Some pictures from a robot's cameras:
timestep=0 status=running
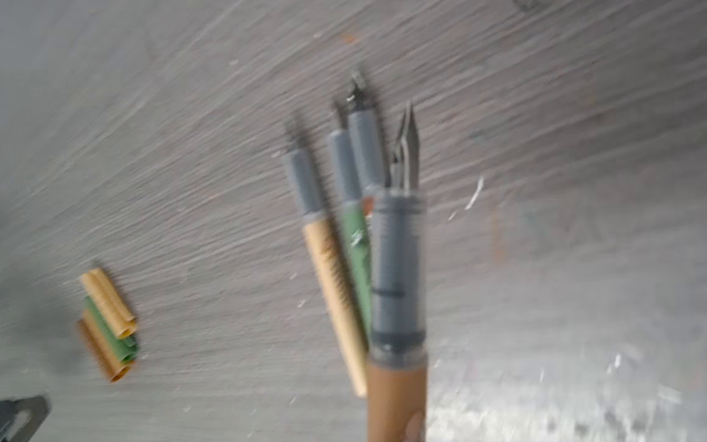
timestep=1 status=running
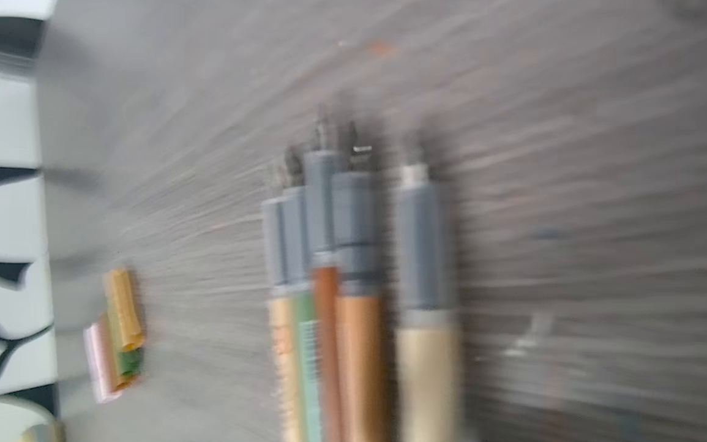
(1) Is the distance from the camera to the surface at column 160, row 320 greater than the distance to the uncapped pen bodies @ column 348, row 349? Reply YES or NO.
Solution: YES
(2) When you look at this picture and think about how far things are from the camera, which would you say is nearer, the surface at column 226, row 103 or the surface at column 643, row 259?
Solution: the surface at column 643, row 259
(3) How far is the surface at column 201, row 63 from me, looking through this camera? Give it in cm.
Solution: 20.6 cm
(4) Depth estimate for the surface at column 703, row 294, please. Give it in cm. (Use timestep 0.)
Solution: 11.2 cm
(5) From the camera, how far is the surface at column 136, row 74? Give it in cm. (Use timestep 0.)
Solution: 26.3 cm
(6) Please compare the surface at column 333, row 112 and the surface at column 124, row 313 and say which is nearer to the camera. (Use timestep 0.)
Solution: the surface at column 333, row 112
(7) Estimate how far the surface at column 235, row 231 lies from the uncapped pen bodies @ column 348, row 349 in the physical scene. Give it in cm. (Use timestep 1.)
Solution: 9.3 cm
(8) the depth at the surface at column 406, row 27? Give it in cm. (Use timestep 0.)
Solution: 15.5 cm
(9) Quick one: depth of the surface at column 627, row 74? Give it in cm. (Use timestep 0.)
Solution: 11.6 cm
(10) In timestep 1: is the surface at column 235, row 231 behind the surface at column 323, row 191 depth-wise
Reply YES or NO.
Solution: YES
